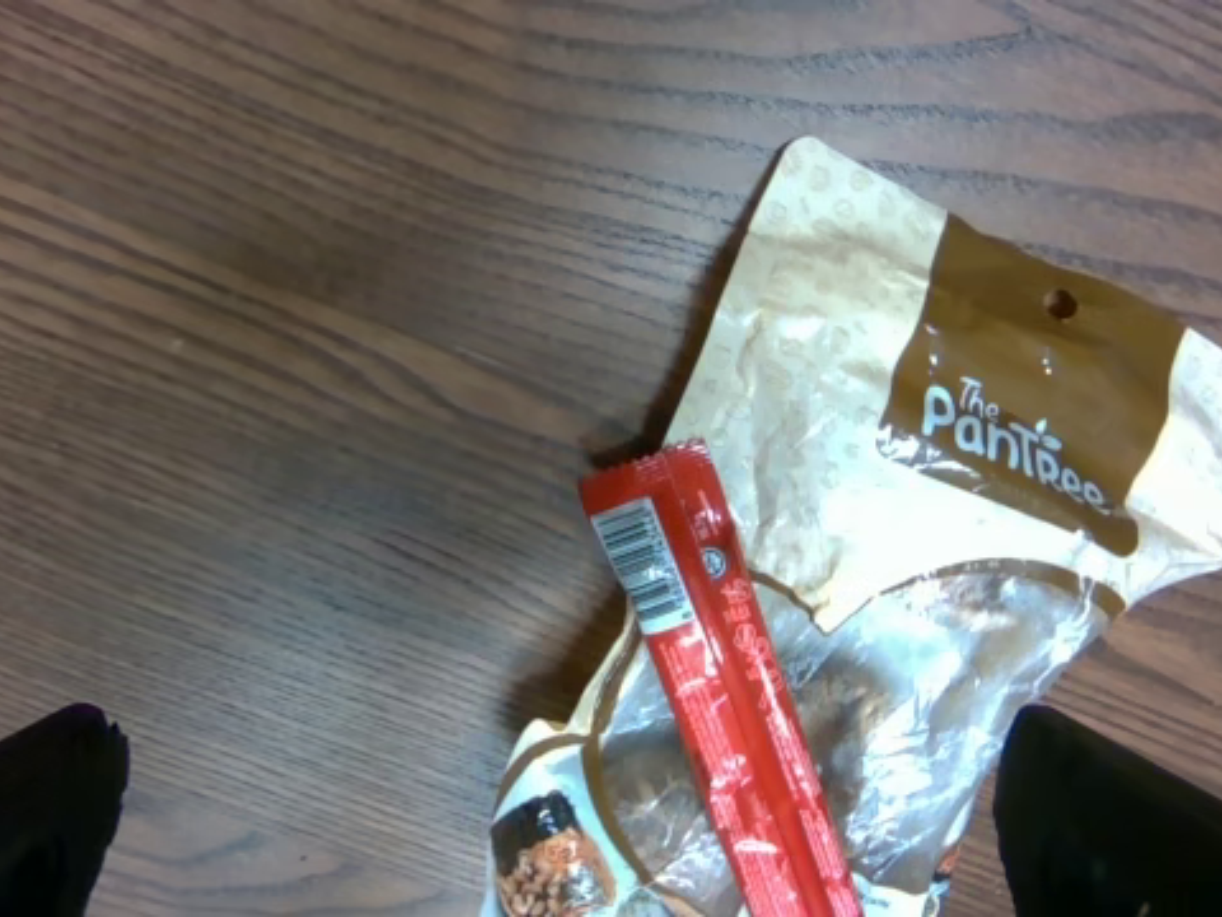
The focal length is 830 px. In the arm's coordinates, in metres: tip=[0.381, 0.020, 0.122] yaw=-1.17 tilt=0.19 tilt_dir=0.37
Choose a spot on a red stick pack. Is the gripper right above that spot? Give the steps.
Red stick pack: at (658, 510)
Spot straight below the gripper: (540, 463)
Error right in the image ≈ 0.029 m
Error up in the image ≈ -0.007 m
Image right, in the arm's axes = (cos(yaw), sin(yaw)) = (cos(-1.17), sin(-1.17)) = (0.390, -0.921)
Image up, in the arm's axes = (-sin(yaw), cos(yaw)) = (0.921, 0.390)
Move = error right * image right + error up * image up = 0.029 * (0.390, -0.921) + (-0.007) * (0.921, 0.390) = (0.005, -0.029) m
Target = tip + move = (0.381, 0.020) + (0.005, -0.029) = (0.386, -0.009) m
Distance to move = sqrt(0.005^2 + (-0.029)^2) = 0.029 m
Lined up (within 0.02 m)? 0.029 >= 0.02, so no
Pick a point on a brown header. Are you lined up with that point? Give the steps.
Brown header: at (1032, 373)
Spot straight below the gripper: (540, 463)
Error right in the image ≈ 0.116 m
Error up in the image ≈ 0.028 m
Image right, in the arm's axes = (cos(yaw), sin(yaw)) = (cos(-1.17), sin(-1.17)) = (0.390, -0.921)
Image up, in the arm's axes = (-sin(yaw), cos(yaw)) = (0.921, 0.390)
Move = error right * image right + error up * image up = 0.116 * (0.390, -0.921) + 0.028 * (0.921, 0.390) = (0.071, -0.096) m
Target = tip + move = (0.381, 0.020) + (0.071, -0.096) = (0.452, -0.076) m
Distance to move = sqrt(0.071^2 + (-0.096)^2) = 0.119 m
Lined up (within 0.02 m)? 0.119 >= 0.02, so no
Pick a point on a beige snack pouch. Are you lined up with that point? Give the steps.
Beige snack pouch: at (996, 444)
Spot straight below the gripper: (540, 463)
Error right in the image ≈ 0.106 m
Error up in the image ≈ 0.013 m
Image right, in the arm's axes = (cos(yaw), sin(yaw)) = (cos(-1.17), sin(-1.17)) = (0.390, -0.921)
Image up, in the arm's axes = (-sin(yaw), cos(yaw)) = (0.921, 0.390)
Move = error right * image right + error up * image up = 0.106 * (0.390, -0.921) + 0.013 * (0.921, 0.390) = (0.053, -0.093) m
Target = tip + move = (0.381, 0.020) + (0.053, -0.093) = (0.434, -0.073) m
Distance to move = sqrt(0.053^2 + (-0.093)^2) = 0.107 m
Lined up (within 0.02 m)? 0.107 >= 0.02, so no
